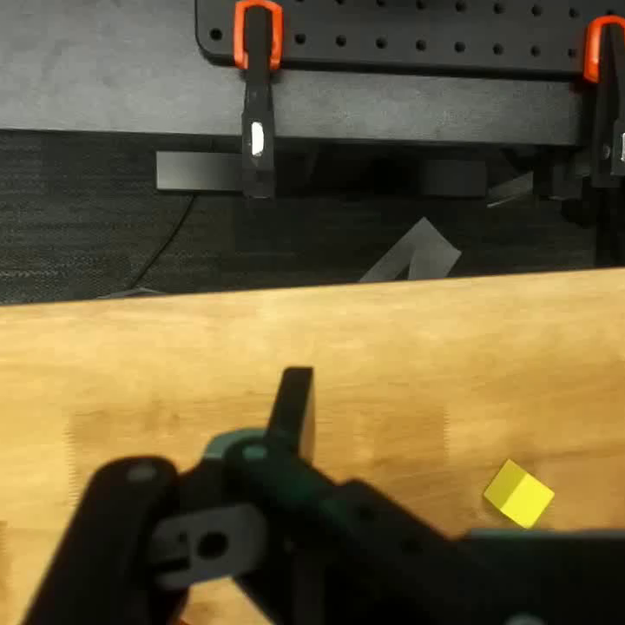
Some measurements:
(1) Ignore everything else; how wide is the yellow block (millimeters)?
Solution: Side to side, the width of the yellow block is about 43 mm.
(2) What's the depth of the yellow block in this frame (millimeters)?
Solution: The camera is separated from the yellow block by 462 mm.
